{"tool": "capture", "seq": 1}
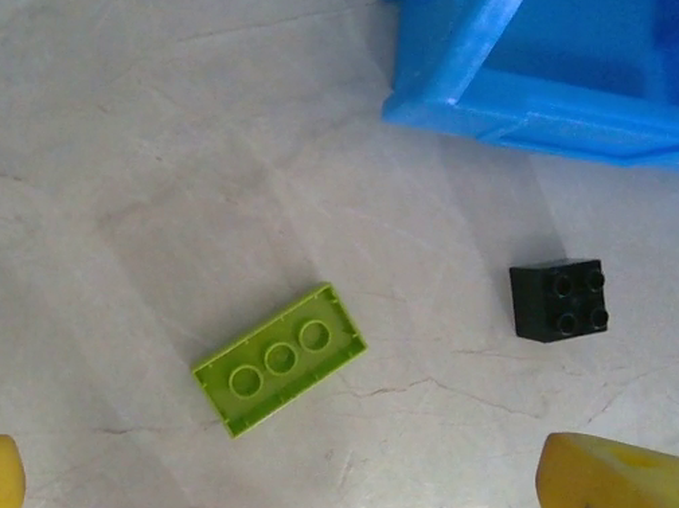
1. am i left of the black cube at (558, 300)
Yep.
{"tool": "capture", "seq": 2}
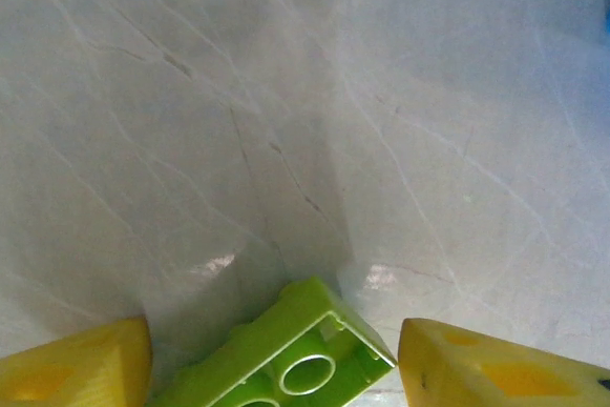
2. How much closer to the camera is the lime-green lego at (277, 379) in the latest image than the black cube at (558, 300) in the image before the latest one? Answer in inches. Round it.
6 inches.
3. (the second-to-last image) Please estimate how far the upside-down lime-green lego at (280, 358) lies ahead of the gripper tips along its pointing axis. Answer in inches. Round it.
4 inches.
